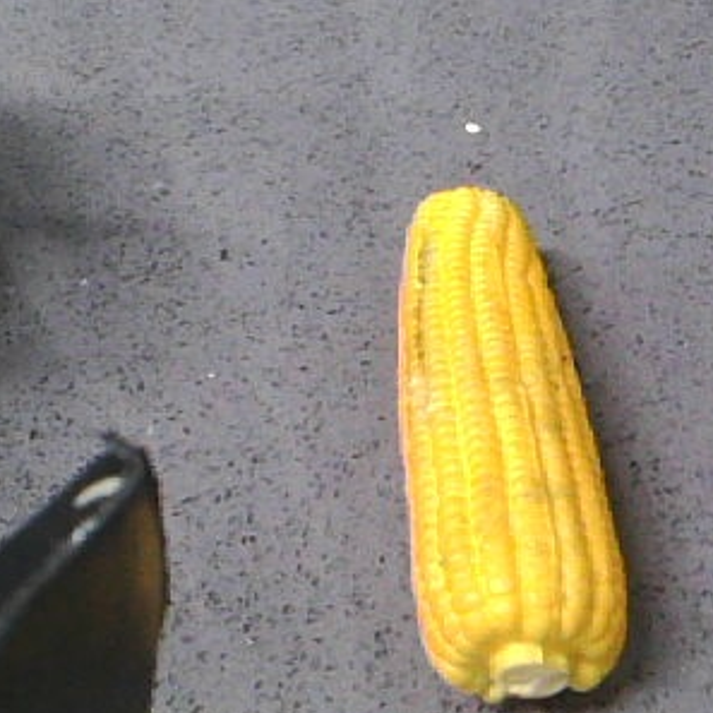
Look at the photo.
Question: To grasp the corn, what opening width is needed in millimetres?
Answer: 48

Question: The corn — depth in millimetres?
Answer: 263

